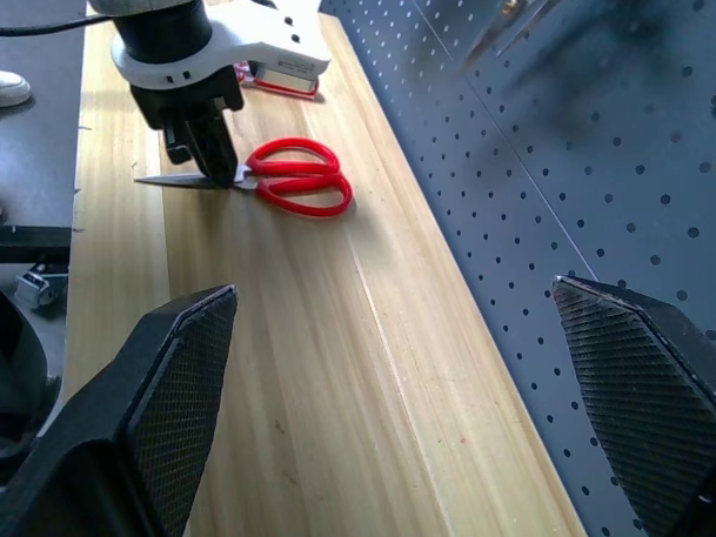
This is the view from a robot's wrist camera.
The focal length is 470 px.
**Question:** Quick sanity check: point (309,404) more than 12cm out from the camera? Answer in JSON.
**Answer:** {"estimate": true}

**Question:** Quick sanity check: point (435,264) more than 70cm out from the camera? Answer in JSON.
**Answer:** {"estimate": false}

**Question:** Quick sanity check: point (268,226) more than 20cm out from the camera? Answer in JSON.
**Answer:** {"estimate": true}

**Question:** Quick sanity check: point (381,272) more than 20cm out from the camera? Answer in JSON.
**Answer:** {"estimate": true}

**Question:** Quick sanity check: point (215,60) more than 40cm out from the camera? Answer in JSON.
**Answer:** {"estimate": false}

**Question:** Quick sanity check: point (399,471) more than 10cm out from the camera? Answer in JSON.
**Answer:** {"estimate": true}

